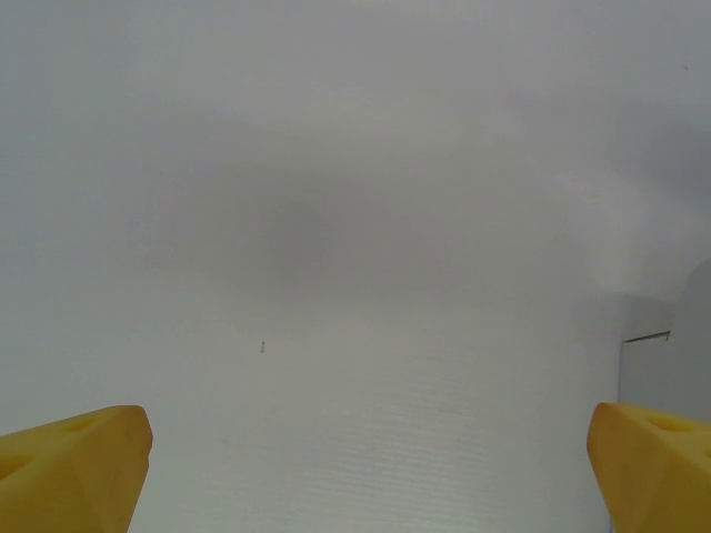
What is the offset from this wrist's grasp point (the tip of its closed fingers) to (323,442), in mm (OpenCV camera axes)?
(-16, 56, 130)

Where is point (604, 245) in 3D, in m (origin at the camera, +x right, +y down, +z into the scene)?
(0.159, -0.013, 0.273)

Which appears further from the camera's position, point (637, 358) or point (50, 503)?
point (637, 358)

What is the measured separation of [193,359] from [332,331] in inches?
2.92

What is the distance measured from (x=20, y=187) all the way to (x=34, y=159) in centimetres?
1.8

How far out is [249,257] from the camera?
24.5 centimetres

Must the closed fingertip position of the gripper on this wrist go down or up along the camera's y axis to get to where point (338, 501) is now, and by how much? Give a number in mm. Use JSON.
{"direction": "down", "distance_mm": 83}

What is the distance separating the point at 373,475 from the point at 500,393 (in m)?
0.082

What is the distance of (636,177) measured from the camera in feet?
0.949

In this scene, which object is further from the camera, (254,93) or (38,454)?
(254,93)

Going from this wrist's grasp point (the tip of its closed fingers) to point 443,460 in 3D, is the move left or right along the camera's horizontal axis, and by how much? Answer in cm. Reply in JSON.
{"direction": "right", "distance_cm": 4.6}

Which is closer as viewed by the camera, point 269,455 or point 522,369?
point 269,455

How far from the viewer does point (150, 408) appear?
0.716 feet

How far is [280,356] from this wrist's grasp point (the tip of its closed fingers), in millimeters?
145

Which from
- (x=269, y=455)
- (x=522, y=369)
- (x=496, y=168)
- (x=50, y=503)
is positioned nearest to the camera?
(x=50, y=503)

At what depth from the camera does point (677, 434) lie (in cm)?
7.3

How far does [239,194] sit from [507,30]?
22.6cm

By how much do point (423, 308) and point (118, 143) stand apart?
0.663ft

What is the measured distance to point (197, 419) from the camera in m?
0.219

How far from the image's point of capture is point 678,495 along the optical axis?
6.8 cm

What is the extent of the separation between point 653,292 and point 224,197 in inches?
10.52

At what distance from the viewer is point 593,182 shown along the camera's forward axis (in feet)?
0.933

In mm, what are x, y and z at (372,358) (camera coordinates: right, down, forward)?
(11, 50, 237)

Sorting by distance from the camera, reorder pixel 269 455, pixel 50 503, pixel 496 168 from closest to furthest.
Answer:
pixel 50 503 → pixel 269 455 → pixel 496 168

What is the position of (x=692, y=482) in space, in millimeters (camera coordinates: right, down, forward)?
(51, 32, 65)

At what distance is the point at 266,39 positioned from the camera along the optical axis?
0.285 metres

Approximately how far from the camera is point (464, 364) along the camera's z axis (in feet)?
0.795
